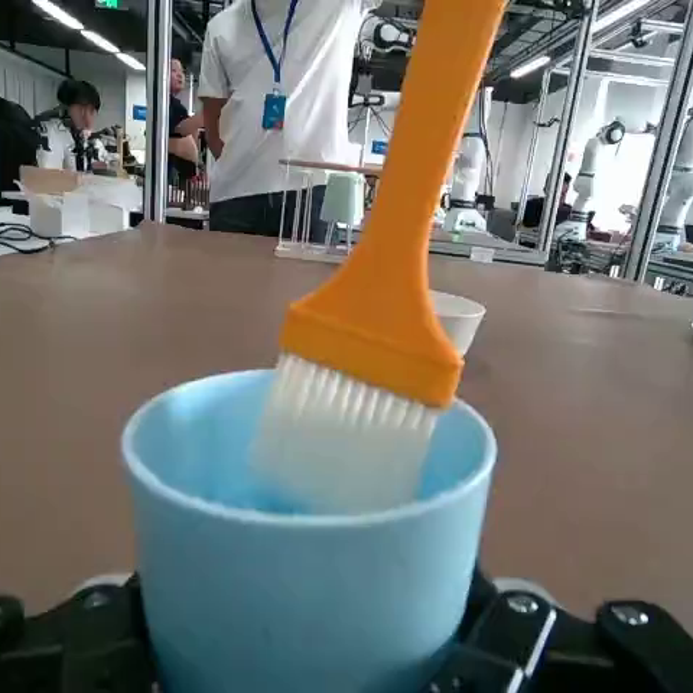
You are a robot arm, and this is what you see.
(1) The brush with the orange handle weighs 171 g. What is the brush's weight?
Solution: 171 g
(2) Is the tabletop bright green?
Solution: No, it's brown
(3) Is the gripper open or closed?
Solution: Partly open, around a cup
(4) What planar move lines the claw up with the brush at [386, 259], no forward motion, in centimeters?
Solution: right: 1.6 / up: 7.5
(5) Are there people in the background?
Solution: Yes, there are
